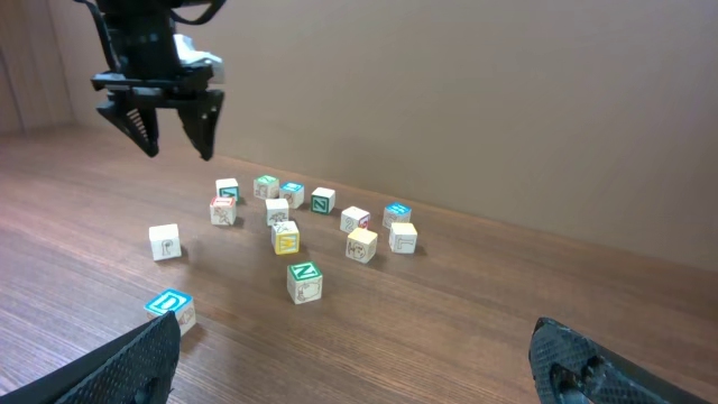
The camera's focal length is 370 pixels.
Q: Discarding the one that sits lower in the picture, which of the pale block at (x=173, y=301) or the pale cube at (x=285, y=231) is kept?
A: the pale cube
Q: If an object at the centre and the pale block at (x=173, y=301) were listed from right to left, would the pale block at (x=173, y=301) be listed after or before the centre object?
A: after
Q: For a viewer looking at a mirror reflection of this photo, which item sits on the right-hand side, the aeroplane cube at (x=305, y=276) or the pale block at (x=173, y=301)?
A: the pale block
